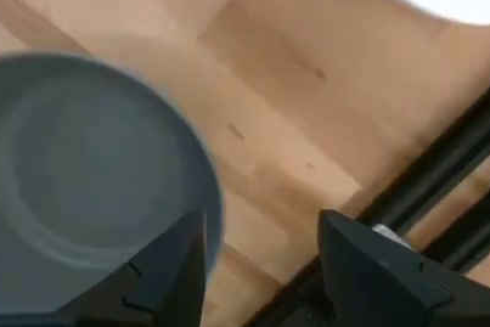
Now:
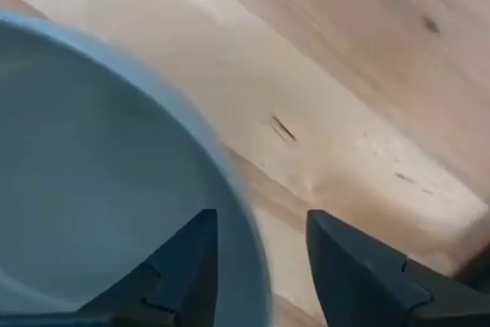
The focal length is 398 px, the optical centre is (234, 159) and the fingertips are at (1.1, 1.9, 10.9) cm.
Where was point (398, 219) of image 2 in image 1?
[307, 193]
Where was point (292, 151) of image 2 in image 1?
[242, 147]
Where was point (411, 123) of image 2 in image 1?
[314, 133]
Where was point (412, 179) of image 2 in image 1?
[315, 168]
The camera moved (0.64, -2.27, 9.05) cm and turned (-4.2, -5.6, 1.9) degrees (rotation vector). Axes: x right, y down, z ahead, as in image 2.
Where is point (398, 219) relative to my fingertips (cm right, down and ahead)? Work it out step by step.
Match in image 1: (307, 193)
Lens distortion: small
Corrected for the turn = (307, 193) rotated by (4.2, 5.6, -1.9) degrees = (348, 161)
Shift in y = 161 - 219 = -58 px
Pixels from centre = 161 - 159 = 2 px
Depth = (focal length * move down - pixels from centre * move ahead) / shift = (398 * (-2.27) - 2 * 9.05) / (-58) = (-903.46 - 18.1) / (-58) = -921.56 / (-58) = 15.9 cm
Right of the camera = (x - centre x) * depth / focal length = (398 - 234) * 15.9 / 398 = 6.6 cm
Down from the camera = (y - centre y) * depth / focal length = (219 - 159) * 15.9 / 398 = 2.4 cm
Offset = (right, down, depth) - fingertips = (6.6, 2.4, 15.9) - (1.1, 1.9, 10.9) = (5.5, 0.5, 5.0) cm
If I closed now, would that point be between the fingertips? no
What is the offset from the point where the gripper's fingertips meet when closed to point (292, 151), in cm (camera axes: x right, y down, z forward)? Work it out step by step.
Match in image 1: (242, 147)
Lens distortion: small
Corrected for the turn = (242, 147) rotated by (4.2, 5.6, -1.9) degrees = (280, 117)
Shift in y = 117 - 151 = -34 px
Pixels from centre = 117 - 159 = -42 px
Depth = (focal length * move down - pixels from centre * move ahead) / shift = (398 * (-2.27) - (-42) * 9.05) / (-34) = (-903.46 - (-380.1)) / (-34) = -523.36 / (-34) = 15.4 cm
Right of the camera = (x - centre x) * depth / focal length = (292 - 234) * 15.4 / 398 = 2.2 cm
Down from the camera = (y - centre y) * depth / focal length = (151 - 159) * 15.4 / 398 = -0.3 cm
Offset = (right, down, depth) - fingertips = (2.2, -0.3, 15.4) - (1.1, 1.9, 10.9) = (1.1, -2.2, 4.5) cm
If I closed now, would that point be between the fingertips? no
